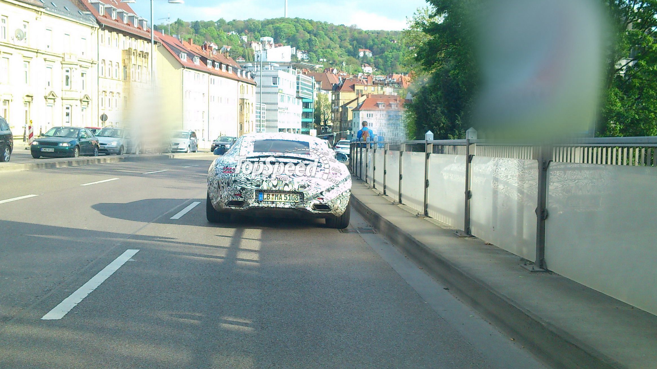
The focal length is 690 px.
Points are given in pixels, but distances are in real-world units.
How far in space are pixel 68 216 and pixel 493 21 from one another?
26442 millimetres

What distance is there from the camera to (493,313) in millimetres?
5440

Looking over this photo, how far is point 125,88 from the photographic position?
34016 millimetres

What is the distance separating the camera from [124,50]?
238 feet

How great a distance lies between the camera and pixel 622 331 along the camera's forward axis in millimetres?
4512

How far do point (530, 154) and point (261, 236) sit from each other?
13.0 ft

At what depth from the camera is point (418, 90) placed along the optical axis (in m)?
55.3

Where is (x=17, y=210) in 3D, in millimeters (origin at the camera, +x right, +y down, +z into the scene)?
(-5029, 424, 11068)

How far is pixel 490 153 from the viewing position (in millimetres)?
8095

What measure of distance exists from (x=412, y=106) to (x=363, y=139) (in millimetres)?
32940

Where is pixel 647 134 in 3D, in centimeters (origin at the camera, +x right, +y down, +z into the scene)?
(1529, -241, 3347)

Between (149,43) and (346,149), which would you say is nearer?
(346,149)

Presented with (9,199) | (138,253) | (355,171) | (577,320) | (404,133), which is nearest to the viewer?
(577,320)

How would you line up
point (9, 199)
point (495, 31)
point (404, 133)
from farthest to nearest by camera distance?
point (404, 133), point (495, 31), point (9, 199)

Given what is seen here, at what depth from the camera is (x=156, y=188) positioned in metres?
16.7

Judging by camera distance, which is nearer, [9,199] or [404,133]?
[9,199]

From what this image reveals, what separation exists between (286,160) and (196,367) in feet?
19.1

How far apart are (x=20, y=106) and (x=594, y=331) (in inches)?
2248

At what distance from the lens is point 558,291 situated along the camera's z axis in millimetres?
5635

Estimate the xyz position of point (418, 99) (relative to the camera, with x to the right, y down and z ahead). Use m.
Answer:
(7.04, -6.69, 54.23)

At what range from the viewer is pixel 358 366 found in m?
4.15

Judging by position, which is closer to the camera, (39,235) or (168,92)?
(39,235)

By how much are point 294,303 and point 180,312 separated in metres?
0.95
